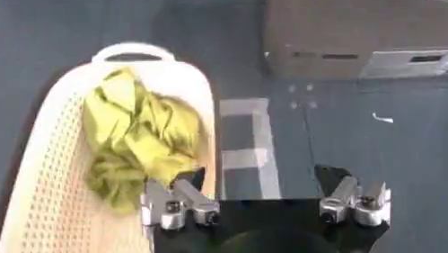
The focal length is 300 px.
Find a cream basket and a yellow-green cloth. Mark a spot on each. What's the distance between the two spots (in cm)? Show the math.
Cream basket: pixel (43, 196), depth ≈ 44.3 cm
Yellow-green cloth: pixel (137, 139), depth ≈ 53.6 cm
Offset across the image ≈ 13.2 cm
Depth offset = 53.6 - 44.3 = 9.3 cm
Straight-line distance = √(offset across the image² + depth offset²) = √(13.2² + 9.3²) = 16.1 cm
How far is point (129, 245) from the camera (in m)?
0.538
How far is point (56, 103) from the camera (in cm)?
47.0
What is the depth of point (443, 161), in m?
0.638
